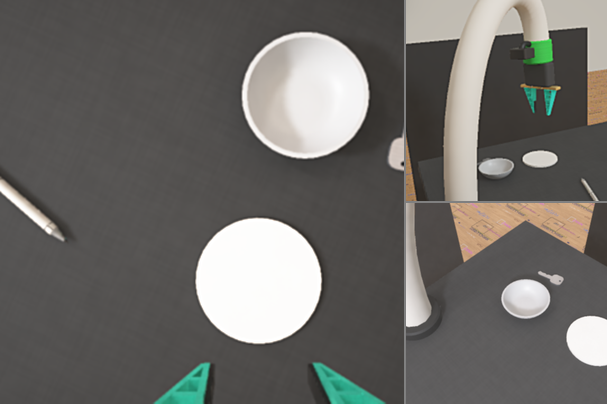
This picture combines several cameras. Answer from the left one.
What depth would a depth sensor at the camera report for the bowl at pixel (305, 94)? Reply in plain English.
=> The bowl at pixel (305, 94) sits 261 millimetres from the camera.
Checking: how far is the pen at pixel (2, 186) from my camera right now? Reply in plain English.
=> The range from the camera to the pen at pixel (2, 186) is 285 millimetres.
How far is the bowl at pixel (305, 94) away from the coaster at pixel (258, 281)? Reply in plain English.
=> The segment joining the bowl at pixel (305, 94) and the coaster at pixel (258, 281) has a length of 139 millimetres.
